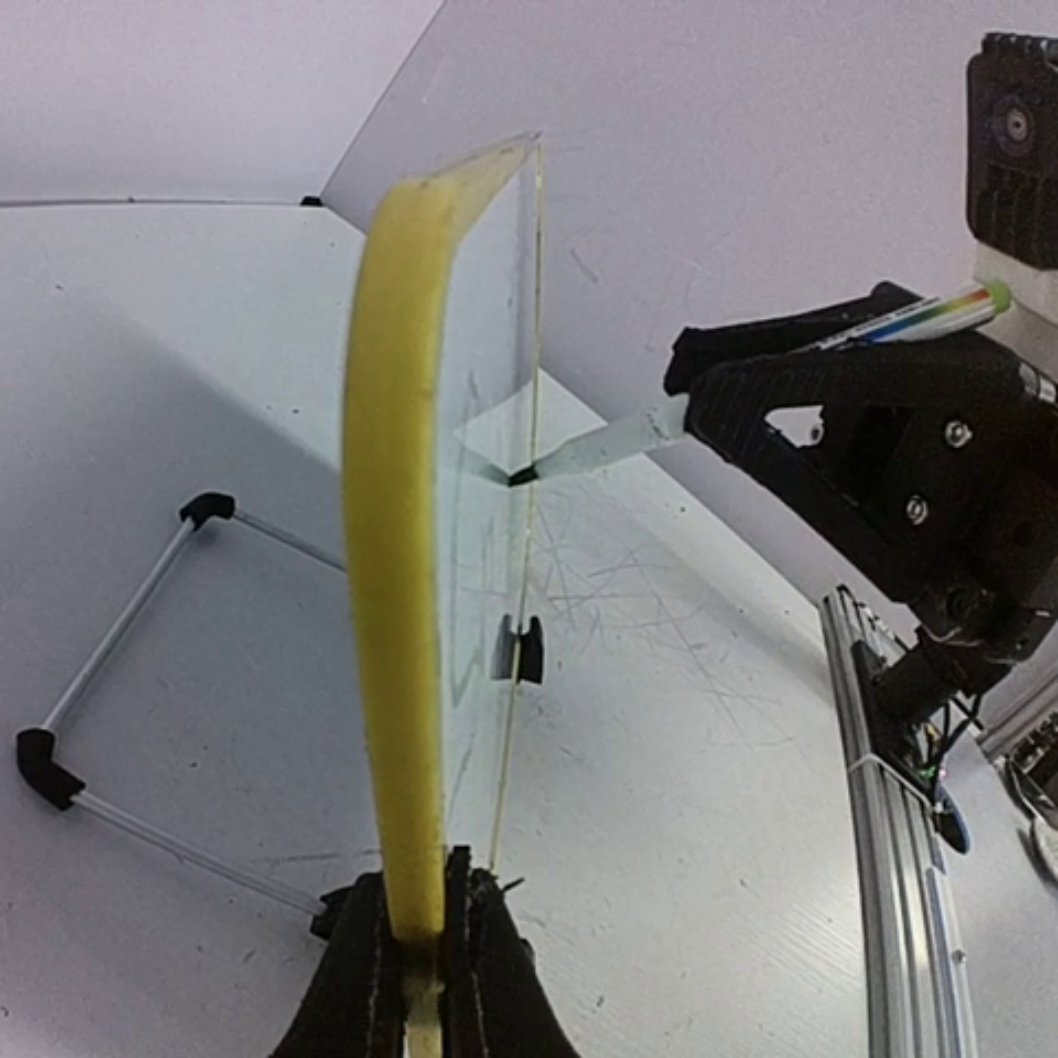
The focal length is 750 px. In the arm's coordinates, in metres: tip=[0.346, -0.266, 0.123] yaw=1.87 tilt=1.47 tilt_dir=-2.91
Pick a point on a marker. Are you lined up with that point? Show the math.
Marker: pixel (931, 318)
Where the gripper would land if it went straight down: below the image
Error right in the image ~ 0.080 m
Error up in the image ~ 0.104 m
Image right, in the arm's axes = (cos(yaw), sin(yaw)) = (cos(1.87), sin(1.87)) = (-0.295, 0.956)
Image up, in the arm's axes = (-sin(yaw), cos(yaw)) = (-0.956, -0.295)
Move = error right * image right + error up * image up = 0.080 * (-0.295, 0.956) + 0.104 * (-0.956, -0.295) = (-0.123, 0.046) m
New position = tip + move = (0.346, -0.266) + (-0.123, 0.046) = (0.223, -0.220) m
Length of the move = sqrt((-0.123)**2 + 0.046**2) = 0.131 m
Lined up (within 0.02 m)? 0.131 >= 0.02, so no
